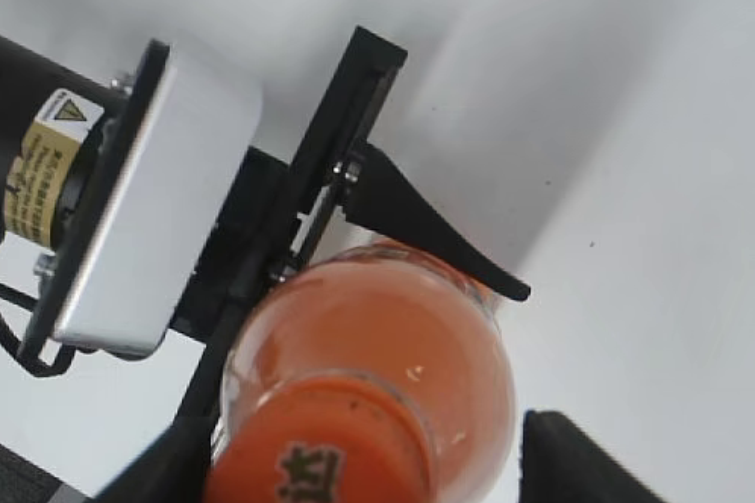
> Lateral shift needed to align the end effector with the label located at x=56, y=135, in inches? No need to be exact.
left: 4
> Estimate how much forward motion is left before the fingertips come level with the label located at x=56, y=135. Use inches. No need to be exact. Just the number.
5
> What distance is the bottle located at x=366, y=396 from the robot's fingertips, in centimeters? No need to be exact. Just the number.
2
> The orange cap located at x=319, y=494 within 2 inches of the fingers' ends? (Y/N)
Y.
